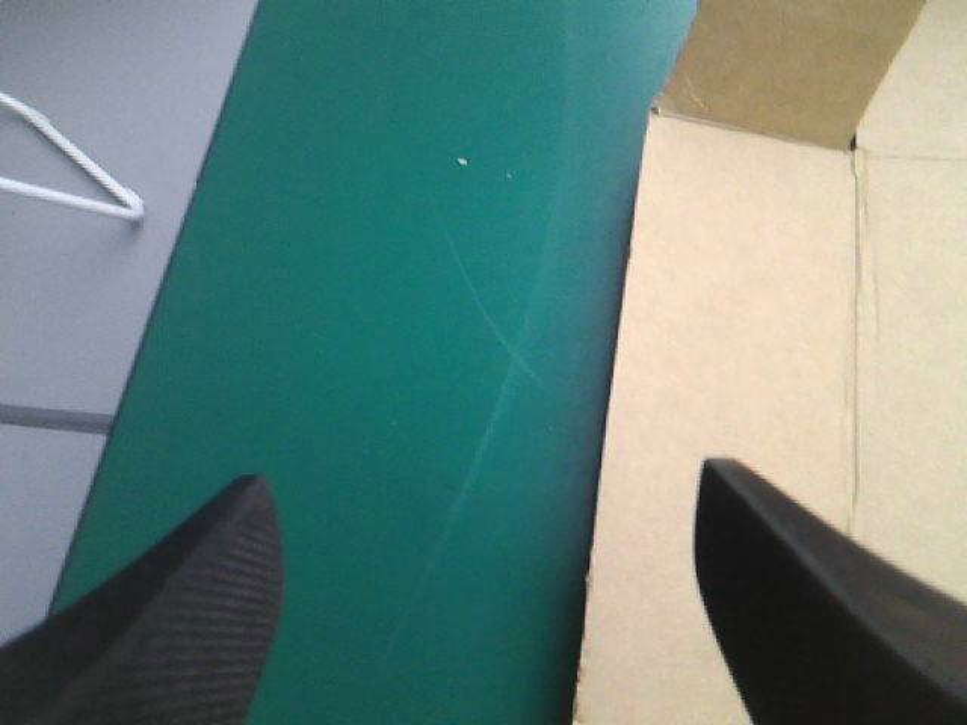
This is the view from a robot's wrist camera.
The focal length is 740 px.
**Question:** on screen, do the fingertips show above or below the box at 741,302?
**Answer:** below

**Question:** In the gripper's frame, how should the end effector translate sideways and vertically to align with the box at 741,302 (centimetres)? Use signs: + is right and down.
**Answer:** [11.7, 3.7]

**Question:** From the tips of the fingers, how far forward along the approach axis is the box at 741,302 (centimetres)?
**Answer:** 21.3

